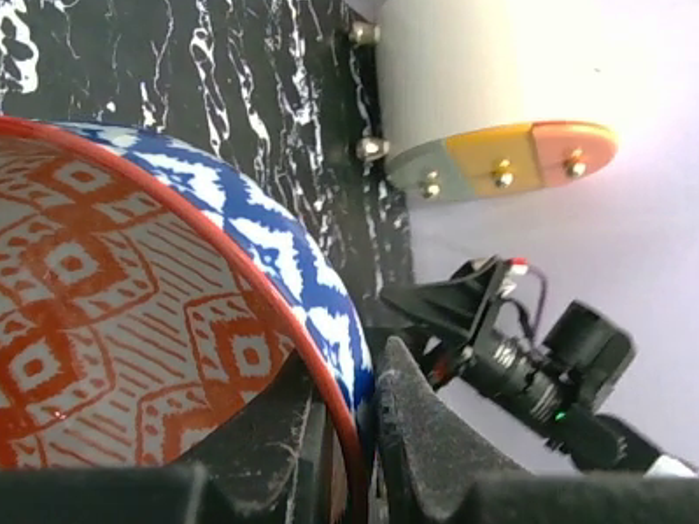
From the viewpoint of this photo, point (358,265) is 66.9 cm away.
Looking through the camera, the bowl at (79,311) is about 16.7 cm away.
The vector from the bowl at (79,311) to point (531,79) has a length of 52.7 cm.
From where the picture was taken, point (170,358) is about 17.1 cm away.
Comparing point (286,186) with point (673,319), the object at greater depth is point (673,319).
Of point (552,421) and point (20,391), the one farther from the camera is point (552,421).
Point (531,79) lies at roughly 60.9 cm from the camera.
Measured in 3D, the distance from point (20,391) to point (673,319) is 72.5 cm.
